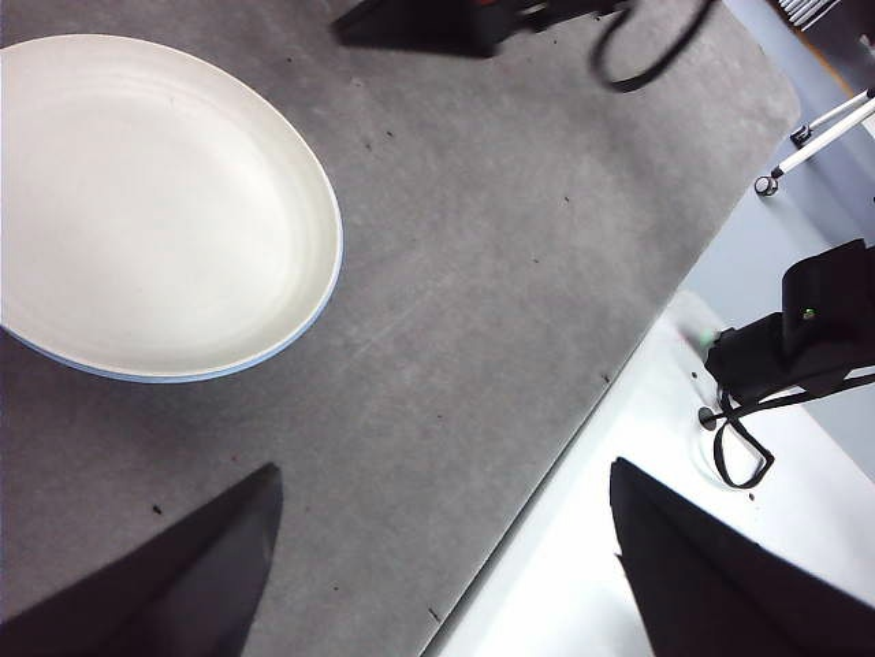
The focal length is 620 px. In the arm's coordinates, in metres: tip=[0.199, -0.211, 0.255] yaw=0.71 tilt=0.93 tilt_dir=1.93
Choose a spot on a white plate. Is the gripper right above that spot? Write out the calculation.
White plate: at (151, 204)
Where the gripper would land: (256, 596)
Gap right in the image ≈ -0.087 m
Gap up in the image ≈ 0.186 m
Image right, in the arm's axes = (cos(yaw), sin(yaw)) = (cos(0.71), sin(0.71)) = (0.758, 0.652)
Image up, in the arm's axes = (-sin(yaw), cos(yaw)) = (-0.652, 0.758)
Move = gap right × image right + gap up × image up = -0.087 × (0.758, 0.652) + 0.186 × (-0.652, 0.758) = (-0.187, 0.084) m
New position = tip + move = (0.199, -0.211) + (-0.187, 0.084) = (0.012, -0.127) m
Length of the move = √((-0.187)² + 0.084²) = 0.205 m
Lined up (within 0.02 m)? 0.205 ≥ 0.02, so no
